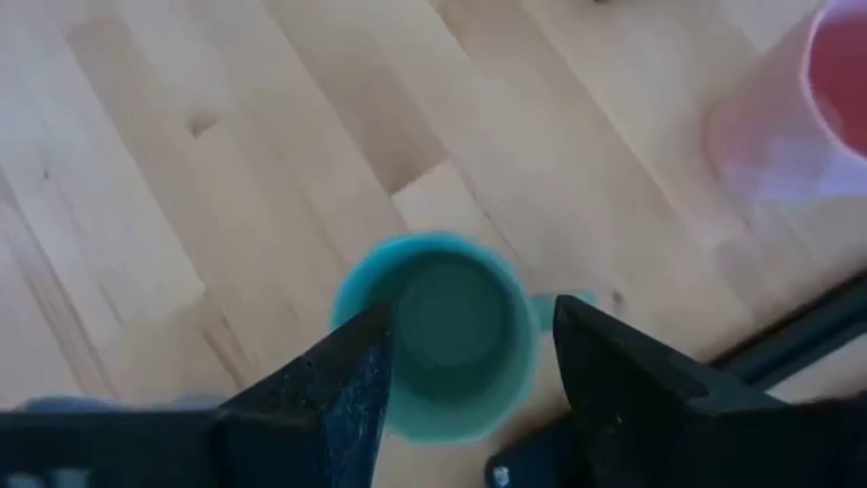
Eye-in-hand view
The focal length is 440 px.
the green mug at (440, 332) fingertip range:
17.0 cm
